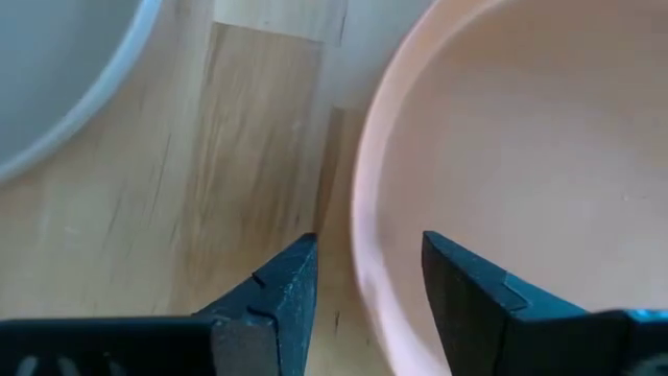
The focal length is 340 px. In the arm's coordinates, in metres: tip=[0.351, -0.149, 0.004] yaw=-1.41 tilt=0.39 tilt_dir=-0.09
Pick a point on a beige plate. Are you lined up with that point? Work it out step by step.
Beige plate: at (514, 156)
Where the gripper would land: (368, 242)
Offset right in the picture: about 0.055 m
Offset up in the picture: about 0.031 m
Picture right, in the arm's axes = (cos(yaw), sin(yaw)) = (cos(-1.41), sin(-1.41)) = (0.160, -0.987)
Picture up, in the arm's axes = (-sin(yaw), cos(yaw)) = (0.987, 0.160)
Move = offset right * picture right + offset up * picture up = 0.055 * (0.160, -0.987) + 0.031 * (0.987, 0.160) = (0.039, -0.049) m
Target = tip + move = (0.351, -0.149) + (0.039, -0.049) = (0.390, -0.198) m
Length of the move = sqrt(0.039^2 + (-0.049)^2) = 0.063 m
Lined up (within 0.02 m)? 0.063 >= 0.02, so no
